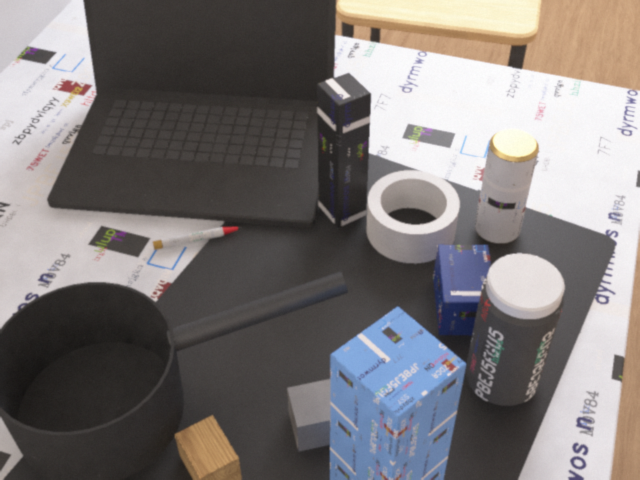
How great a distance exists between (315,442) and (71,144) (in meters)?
0.552

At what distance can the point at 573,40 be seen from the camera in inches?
103.31

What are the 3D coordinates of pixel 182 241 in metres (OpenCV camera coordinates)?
(-0.159, 0.002, 1.007)

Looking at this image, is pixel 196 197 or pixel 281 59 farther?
pixel 281 59

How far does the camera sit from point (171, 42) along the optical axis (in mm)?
1139

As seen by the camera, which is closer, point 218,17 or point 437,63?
point 218,17

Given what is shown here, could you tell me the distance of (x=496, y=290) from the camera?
76.5 centimetres

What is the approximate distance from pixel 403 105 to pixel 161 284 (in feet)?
1.420

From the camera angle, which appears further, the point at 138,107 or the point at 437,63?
the point at 437,63

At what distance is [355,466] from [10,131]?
707 millimetres

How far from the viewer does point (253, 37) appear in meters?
1.122

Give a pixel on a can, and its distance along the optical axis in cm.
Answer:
[506,185], 94.0 cm

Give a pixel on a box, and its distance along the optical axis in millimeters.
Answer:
[459,286], 894 millimeters

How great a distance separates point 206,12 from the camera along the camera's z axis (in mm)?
1110

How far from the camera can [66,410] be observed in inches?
33.72

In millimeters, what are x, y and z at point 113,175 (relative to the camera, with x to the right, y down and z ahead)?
(-256, -80, 1079)

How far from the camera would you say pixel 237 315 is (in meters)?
0.808

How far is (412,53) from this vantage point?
127.7 centimetres

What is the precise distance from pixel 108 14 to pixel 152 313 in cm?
47.2
